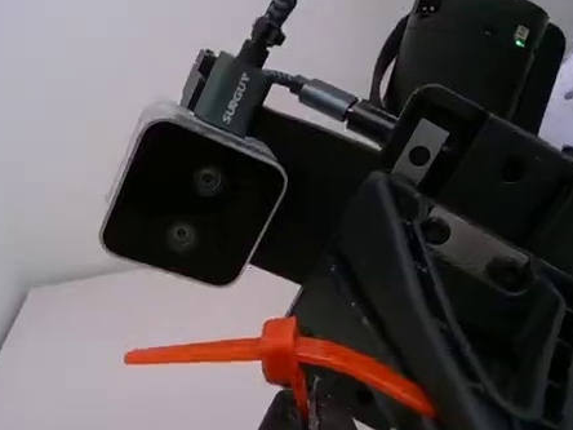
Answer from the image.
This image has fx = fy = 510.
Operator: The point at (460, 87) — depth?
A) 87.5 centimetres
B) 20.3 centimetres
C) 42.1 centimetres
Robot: B)
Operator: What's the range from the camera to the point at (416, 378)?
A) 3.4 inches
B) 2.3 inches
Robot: A)
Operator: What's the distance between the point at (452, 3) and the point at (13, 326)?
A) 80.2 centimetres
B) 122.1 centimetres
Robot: A)
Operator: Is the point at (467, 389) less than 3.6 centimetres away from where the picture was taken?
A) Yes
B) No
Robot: B)
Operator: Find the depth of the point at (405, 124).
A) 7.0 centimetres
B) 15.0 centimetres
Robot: B)
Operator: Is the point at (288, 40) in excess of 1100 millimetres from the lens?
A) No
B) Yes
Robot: A)
